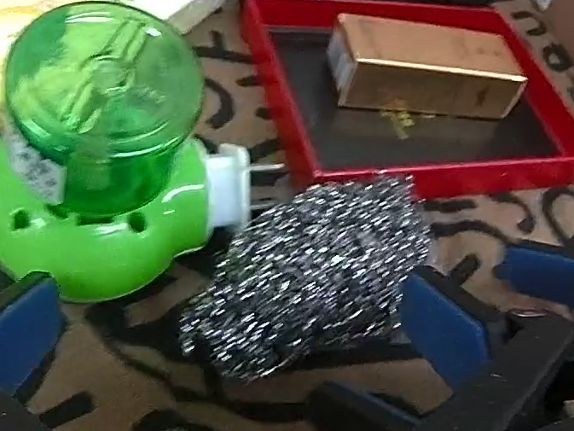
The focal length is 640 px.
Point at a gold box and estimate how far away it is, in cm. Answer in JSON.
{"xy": [385, 65], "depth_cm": 24.5}
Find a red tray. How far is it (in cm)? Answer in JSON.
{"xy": [560, 160], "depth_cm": 23.8}
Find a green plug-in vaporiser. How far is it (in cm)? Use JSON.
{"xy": [96, 188], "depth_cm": 14.6}
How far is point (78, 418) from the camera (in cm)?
14.5
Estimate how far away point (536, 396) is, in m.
0.071
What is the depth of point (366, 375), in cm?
17.8
